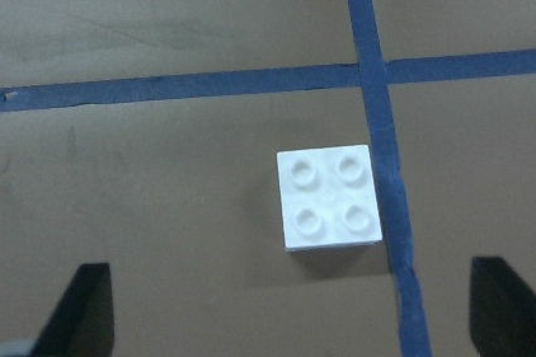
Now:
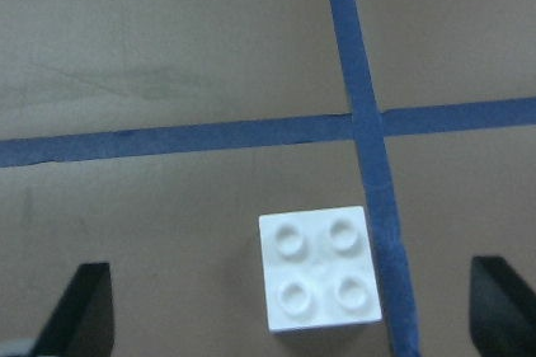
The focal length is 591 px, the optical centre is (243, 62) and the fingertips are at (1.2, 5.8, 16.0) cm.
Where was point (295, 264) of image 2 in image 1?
[308, 193]
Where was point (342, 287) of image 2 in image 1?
[348, 213]
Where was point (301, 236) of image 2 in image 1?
[314, 170]
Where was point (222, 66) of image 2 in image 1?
[242, 19]
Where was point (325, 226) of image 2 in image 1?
[335, 162]
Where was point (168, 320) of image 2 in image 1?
[197, 239]
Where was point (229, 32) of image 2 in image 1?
out of view
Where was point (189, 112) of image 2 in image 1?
[213, 61]
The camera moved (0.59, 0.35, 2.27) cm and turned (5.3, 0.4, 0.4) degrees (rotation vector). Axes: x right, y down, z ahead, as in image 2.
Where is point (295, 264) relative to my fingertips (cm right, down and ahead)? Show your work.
Same point in image 1: (308, 193)
Lens distortion: small
With the camera's turn undone = (308, 193) rotated by (-5.3, -0.4, -0.4) degrees = (307, 251)
Shift in y = 251 - 264 = -13 px
Pixels from centre = 251 - 62 = 189 px
Depth = (focal length · move down - pixels from centre · move ahead) / shift = (591 · 0.35 - 189 · 2.27) / (-13) = (206.85 - 429.03) / (-13) = -222.18 / (-13) = 17.1 cm
Right of the camera = (x - centre x) · depth / focal length = (295 - 243) · 17.1 / 591 = 1.5 cm
Down from the camera = (y - centre y) · depth / focal length = (264 - 62) · 17.1 / 591 = 5.8 cm
From the fingertips = (right, down, depth) - fingertips = (1.5, 5.8, 17.1) - (1.2, 5.8, 16.0) = (0.3, 0.0, 1.1) cm
Between the fingers? maybe
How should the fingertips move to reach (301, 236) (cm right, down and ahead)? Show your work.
Same point in image 1: (314, 170)
Lens distortion: small
With the camera's turn undone = (314, 170) rotated by (-5.3, -0.4, -0.4) degrees = (312, 227)
Shift in x = 312 - 301 = 11 px
Pixels from centre = 312 - 243 = 69 px
Depth = (focal length · move right - pixels from centre · move ahead) / shift = (591 · 0.59 - 69 · 2.27) / 11 = (348.69 - 156.63) / 11 = 192.06 / 11 = 17.5 cm
Right of the camera = (x - centre x) · depth / focal length = (301 - 243) · 17.5 / 591 = 1.7 cm
Down from the camera = (y - centre y) · depth / focal length = (236 - 62) · 17.5 / 591 = 5.2 cm
From the fingertips = (right, down, depth) - fingertips = (1.7, 5.2, 17.5) - (1.2, 5.8, 16.0) = (0.5, -0.6, 1.5) cm
Between the fingers? no
